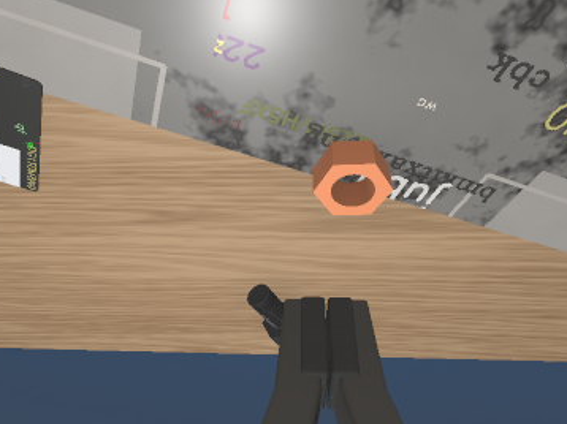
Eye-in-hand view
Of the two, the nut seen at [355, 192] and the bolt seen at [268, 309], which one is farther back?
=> The bolt.
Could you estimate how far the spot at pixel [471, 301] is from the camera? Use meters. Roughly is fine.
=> 0.36 meters.
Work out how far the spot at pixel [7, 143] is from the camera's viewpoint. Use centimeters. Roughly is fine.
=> 27 centimeters.
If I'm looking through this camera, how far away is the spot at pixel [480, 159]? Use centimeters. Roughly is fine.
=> 26 centimeters.
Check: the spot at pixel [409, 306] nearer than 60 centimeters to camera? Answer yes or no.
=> Yes.
